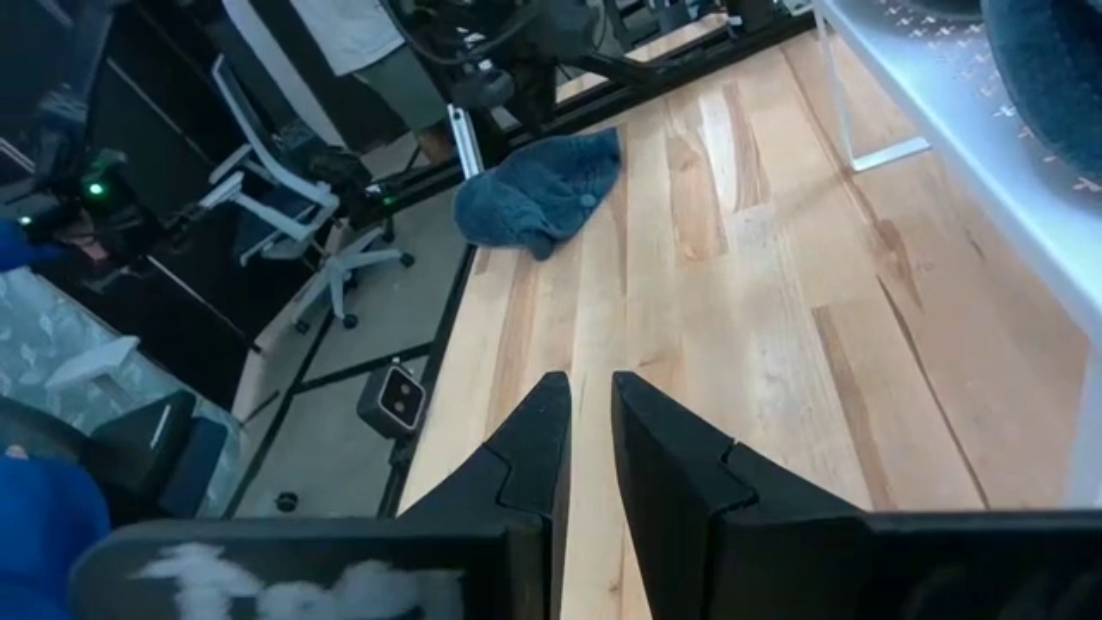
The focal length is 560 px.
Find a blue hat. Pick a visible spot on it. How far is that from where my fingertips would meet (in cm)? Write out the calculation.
Where the fingertips would meet: pixel (602, 402), depth ≈ 10.9 cm
Blue hat: pixel (529, 200), depth ≈ 60.3 cm
Ahead = object depth − fingertip depth = 60.3 − 10.9 = 49.4 cm
Right of the fingertips ≈ -3.1 cm
Down from the fingertips ≈ -13.2 cm
Distance = √(ahead² + right² + down²) = √(49.4² + (-3.1)² + (-13.2)²) = 51.2 cm
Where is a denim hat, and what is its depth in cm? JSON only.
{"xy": [1042, 31], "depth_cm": 15.6}
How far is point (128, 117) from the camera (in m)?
2.549
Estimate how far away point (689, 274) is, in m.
0.452
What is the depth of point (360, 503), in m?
1.803
